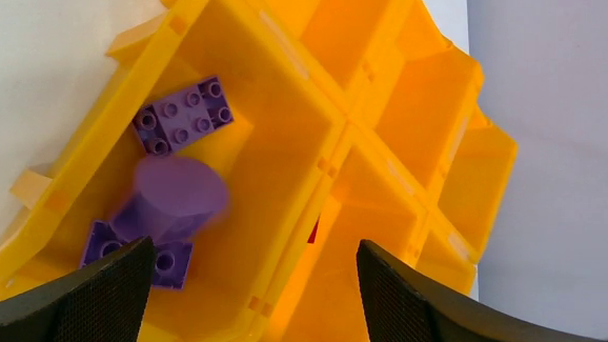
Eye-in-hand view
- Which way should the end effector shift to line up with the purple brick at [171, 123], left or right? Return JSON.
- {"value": "left"}
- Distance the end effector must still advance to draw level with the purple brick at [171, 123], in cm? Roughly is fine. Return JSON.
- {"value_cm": 10}
